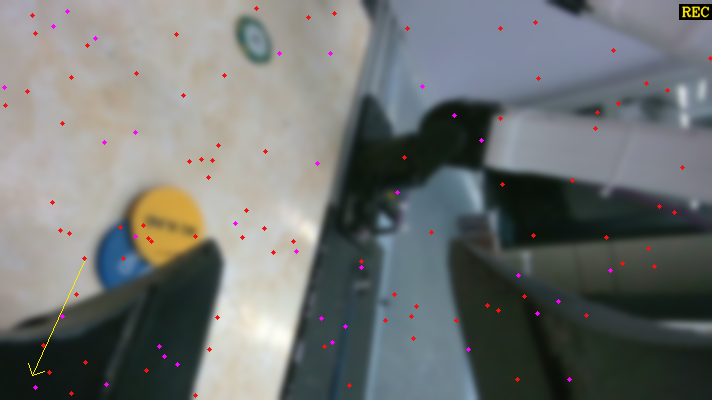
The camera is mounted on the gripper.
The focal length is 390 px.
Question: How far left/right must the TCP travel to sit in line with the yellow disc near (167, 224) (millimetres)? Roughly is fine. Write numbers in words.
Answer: left by ninety-seven millimetres

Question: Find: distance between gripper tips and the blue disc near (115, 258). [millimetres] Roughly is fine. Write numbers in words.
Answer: one hundred twenty-seven millimetres

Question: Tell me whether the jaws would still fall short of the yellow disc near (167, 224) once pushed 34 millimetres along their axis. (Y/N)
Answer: Y

